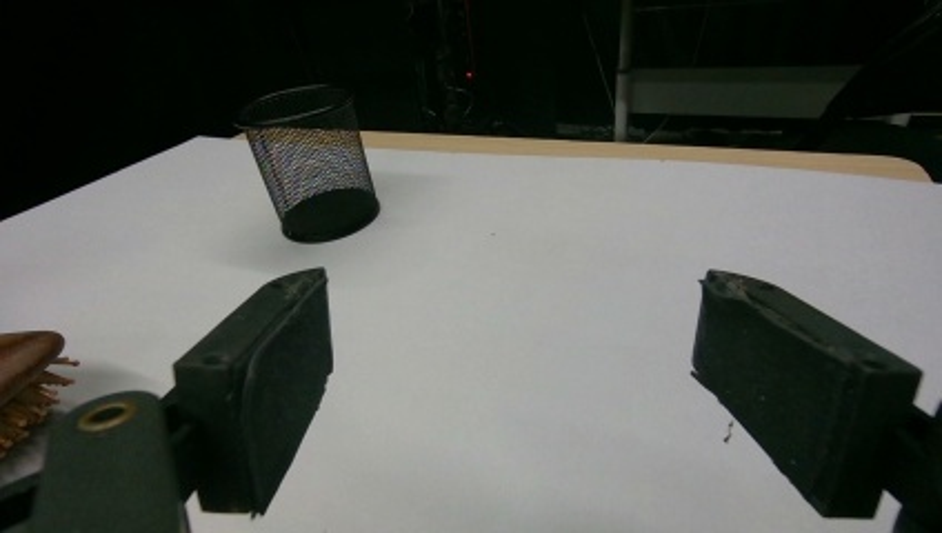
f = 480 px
1. Which direction, right or left, would you tug the hairbrush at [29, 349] to get it nearer the middle of the image?
right
2. To spot the hairbrush near the beginning of an edge-to-edge sweep of the photo, should the sweep begin at the left or right edge?
left
